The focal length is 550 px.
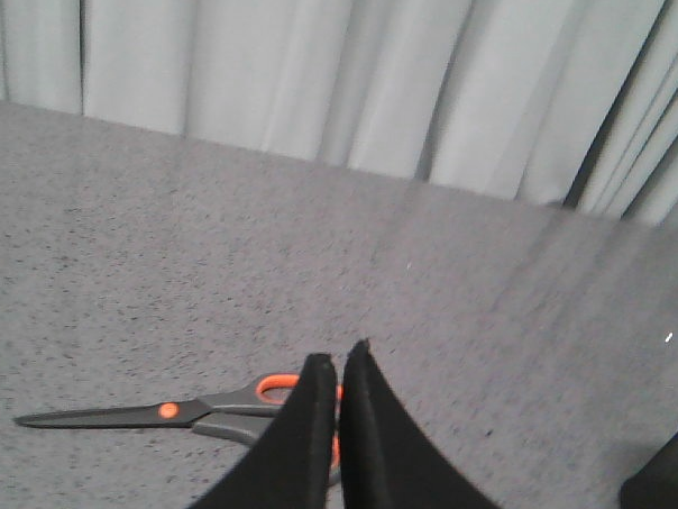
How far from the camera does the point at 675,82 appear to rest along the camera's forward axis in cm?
70.4

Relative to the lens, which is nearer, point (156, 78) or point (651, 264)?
point (156, 78)

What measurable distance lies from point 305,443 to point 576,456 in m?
0.387

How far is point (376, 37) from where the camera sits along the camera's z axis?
0.599 metres

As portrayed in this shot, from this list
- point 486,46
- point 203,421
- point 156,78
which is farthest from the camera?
point 486,46

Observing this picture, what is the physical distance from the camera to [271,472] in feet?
0.239

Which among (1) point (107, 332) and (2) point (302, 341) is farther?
(2) point (302, 341)

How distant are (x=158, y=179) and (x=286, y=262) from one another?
15.6cm

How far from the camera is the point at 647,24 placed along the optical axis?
653 mm

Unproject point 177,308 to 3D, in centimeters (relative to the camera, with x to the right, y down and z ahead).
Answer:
(-11.8, 3.9, 40.8)

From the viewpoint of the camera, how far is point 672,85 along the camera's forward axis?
27.83 inches

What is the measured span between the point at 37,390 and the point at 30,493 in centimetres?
6.3

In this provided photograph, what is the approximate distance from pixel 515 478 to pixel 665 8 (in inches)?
23.25

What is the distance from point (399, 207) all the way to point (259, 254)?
0.207 m

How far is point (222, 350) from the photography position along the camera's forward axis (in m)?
0.389

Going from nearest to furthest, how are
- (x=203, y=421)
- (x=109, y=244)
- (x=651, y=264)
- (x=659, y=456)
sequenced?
(x=203, y=421), (x=659, y=456), (x=109, y=244), (x=651, y=264)

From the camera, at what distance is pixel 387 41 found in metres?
0.593

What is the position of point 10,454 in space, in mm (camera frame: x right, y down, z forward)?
(-170, 103, 293)

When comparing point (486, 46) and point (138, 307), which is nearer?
point (138, 307)

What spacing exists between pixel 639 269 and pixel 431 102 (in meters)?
0.323

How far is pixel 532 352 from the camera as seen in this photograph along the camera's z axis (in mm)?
488

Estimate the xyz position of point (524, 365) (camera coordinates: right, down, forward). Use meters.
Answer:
(0.156, 0.093, 0.469)

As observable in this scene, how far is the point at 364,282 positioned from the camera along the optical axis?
19.59 inches
